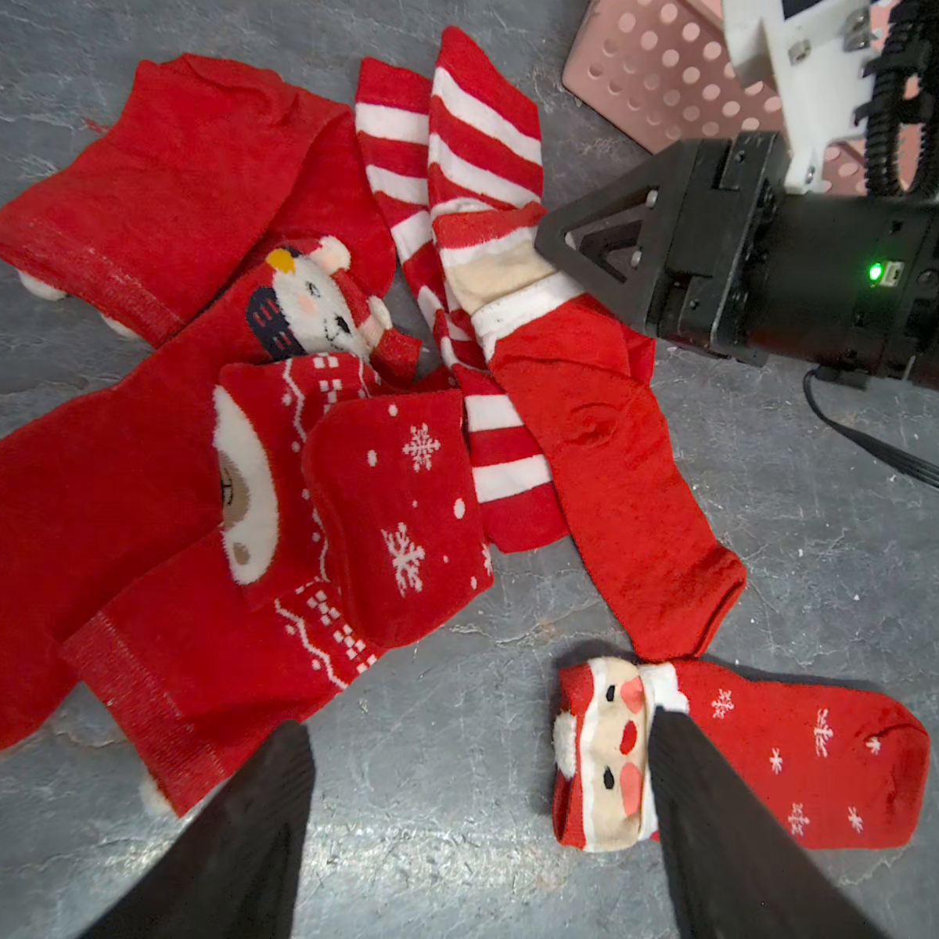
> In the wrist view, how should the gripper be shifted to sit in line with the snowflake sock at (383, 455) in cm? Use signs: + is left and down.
[3.3, -0.3]
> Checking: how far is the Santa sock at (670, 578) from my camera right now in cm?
28.5
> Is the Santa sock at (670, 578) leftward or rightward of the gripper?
right
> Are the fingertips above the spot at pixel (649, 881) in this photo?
yes
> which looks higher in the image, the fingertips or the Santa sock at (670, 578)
the Santa sock at (670, 578)
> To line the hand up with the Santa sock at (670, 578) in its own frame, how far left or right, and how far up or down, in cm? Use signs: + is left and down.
[-10.5, 9.6]
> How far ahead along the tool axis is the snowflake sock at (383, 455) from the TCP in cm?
10.7
